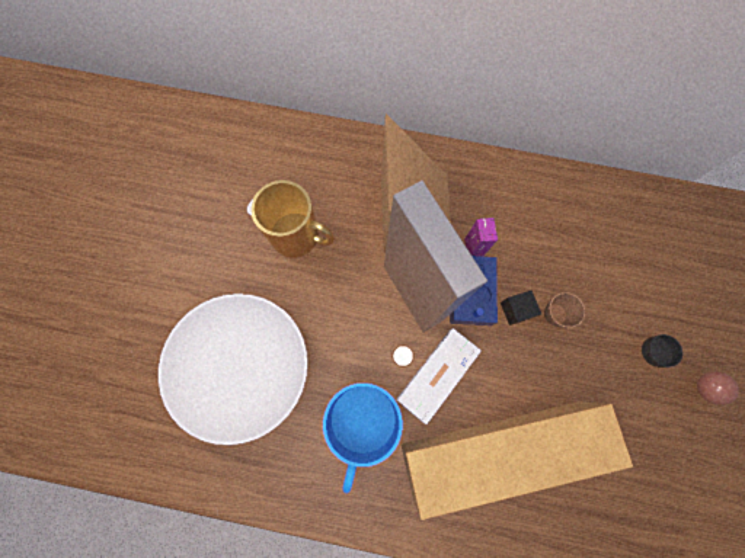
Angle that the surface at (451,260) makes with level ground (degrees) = 0
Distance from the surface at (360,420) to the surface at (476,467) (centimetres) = 15.9
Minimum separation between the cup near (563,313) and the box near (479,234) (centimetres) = 10.5
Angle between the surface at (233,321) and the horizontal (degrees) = 32
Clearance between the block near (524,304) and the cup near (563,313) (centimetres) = 1.0
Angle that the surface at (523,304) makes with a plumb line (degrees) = 90
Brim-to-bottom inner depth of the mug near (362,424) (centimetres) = 7.7
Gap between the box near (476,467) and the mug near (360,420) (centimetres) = 1.3
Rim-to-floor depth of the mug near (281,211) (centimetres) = 9.3
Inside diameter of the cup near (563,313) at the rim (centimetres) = 4.4
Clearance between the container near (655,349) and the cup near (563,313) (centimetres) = 10.1
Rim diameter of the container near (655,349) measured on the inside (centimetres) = 4.1
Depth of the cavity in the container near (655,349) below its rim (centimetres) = 1.7
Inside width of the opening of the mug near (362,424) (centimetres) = 8.4
